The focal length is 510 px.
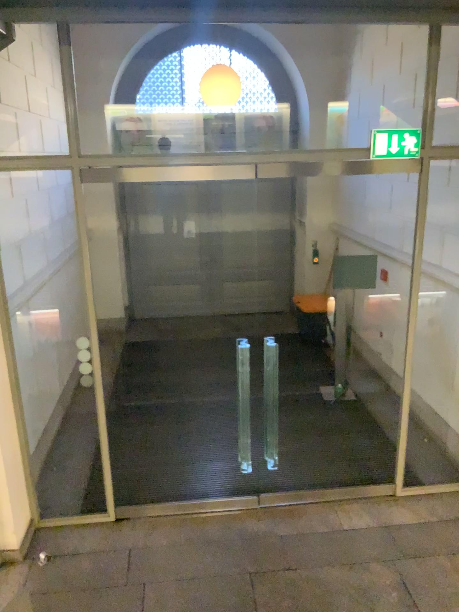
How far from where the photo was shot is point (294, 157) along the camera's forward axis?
3812mm

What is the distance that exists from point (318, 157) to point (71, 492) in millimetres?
3538

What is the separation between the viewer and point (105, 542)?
4.05 metres

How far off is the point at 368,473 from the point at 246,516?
1285 millimetres

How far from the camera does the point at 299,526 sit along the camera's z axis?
13.8 feet

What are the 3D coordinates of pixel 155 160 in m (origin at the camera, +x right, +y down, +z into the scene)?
(-0.53, -1.01, 3.73)

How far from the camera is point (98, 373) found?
156 inches

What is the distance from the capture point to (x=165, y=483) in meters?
4.76

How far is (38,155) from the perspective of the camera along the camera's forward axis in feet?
12.0

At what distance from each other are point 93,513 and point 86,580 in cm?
70

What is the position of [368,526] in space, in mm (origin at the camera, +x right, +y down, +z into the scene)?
(1140, 1850, 4188)

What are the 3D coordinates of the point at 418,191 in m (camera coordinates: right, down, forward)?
(1.45, -0.83, 3.92)

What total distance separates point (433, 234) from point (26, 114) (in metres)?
3.83

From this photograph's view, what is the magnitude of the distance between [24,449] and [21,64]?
3.40 metres

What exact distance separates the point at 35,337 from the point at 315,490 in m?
2.99

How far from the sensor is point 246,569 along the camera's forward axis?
3787 mm

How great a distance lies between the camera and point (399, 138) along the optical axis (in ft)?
12.3

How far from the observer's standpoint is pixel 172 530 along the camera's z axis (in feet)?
13.7
